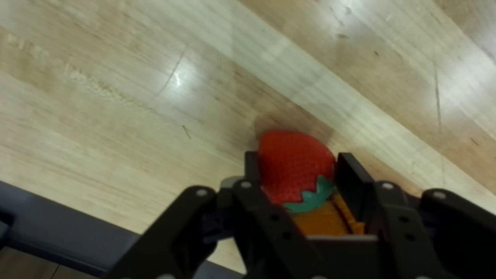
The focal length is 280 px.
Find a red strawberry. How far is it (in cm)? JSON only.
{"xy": [297, 159], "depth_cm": 15.1}
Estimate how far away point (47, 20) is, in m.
0.143
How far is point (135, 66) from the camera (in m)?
0.157
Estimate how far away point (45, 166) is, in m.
0.199
